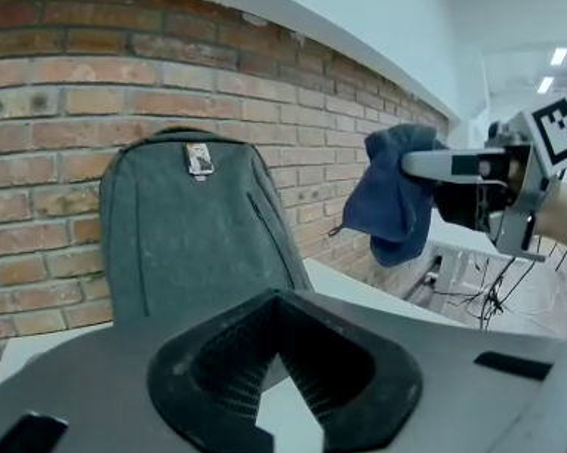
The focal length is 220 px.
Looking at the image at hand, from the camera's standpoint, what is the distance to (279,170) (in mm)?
579

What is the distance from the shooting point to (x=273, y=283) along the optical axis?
29.5 centimetres

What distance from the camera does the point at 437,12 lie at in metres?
0.909

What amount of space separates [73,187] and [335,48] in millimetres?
755

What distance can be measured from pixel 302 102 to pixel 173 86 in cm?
35.9

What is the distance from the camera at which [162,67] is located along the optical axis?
33.1 cm

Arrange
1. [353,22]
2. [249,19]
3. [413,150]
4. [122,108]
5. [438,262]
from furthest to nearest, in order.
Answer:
[438,262] → [353,22] → [249,19] → [122,108] → [413,150]

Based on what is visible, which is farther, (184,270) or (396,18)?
(396,18)

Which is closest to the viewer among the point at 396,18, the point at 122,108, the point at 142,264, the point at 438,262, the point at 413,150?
the point at 413,150

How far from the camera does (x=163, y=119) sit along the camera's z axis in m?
0.369

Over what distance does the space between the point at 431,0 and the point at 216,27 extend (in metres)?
1.580

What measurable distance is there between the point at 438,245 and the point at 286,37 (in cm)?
90.1

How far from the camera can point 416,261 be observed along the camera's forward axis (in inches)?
61.03

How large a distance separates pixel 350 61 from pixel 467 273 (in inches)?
80.03

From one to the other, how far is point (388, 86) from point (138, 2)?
1005 millimetres

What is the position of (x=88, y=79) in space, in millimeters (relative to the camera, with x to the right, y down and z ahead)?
(-351, -245, 258)

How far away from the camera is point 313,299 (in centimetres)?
10.5

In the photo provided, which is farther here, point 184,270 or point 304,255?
point 304,255

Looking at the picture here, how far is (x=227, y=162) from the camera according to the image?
1.252 feet

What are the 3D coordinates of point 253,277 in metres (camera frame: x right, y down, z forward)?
(-0.037, 0.066, 0.286)

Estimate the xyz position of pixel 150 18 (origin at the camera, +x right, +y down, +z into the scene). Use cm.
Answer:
(-26.6, -39.8, 27.7)

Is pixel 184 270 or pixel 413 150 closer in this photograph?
pixel 413 150

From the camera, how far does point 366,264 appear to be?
101.2 centimetres
